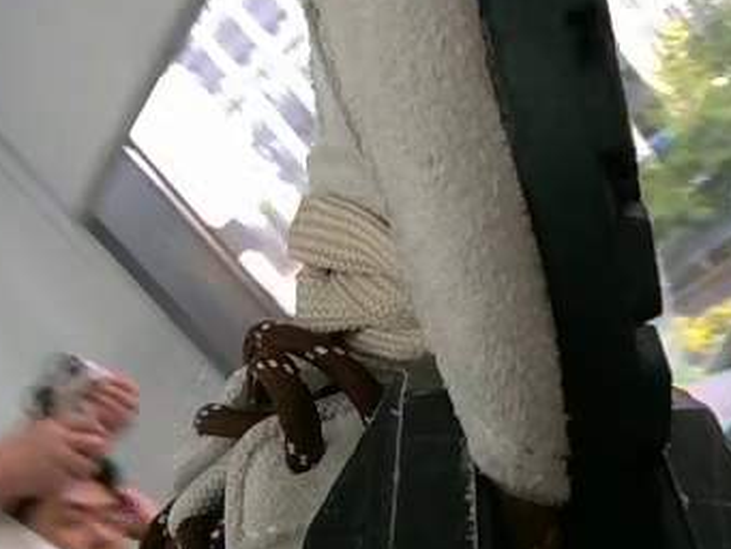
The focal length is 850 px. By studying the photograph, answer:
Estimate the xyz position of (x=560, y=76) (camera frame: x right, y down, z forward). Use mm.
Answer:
(16, -16, 68)

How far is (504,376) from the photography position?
0.224ft

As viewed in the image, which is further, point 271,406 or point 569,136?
point 271,406

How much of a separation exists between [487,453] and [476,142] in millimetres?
26

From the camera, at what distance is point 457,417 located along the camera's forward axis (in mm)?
71

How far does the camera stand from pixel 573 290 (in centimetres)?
6.8

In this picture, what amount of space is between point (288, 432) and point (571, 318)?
5.0 cm

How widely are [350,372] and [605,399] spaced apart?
0.155 feet

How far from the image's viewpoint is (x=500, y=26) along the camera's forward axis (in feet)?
0.23

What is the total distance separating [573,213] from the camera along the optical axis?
6.8cm

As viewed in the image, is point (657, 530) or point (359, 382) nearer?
point (657, 530)

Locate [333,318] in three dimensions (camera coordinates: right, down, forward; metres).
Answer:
(-0.004, 0.006, 0.114)

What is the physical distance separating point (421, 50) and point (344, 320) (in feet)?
0.16

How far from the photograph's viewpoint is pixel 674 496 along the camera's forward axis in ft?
0.21

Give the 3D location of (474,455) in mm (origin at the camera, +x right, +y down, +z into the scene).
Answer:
(9, 15, 70)

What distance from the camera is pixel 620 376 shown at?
0.07 meters

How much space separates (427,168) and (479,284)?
11 millimetres

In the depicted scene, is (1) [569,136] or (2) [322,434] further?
(2) [322,434]

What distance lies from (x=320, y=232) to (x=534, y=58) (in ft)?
0.17

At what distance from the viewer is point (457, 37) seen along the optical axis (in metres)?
0.07

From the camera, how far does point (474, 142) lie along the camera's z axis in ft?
0.23
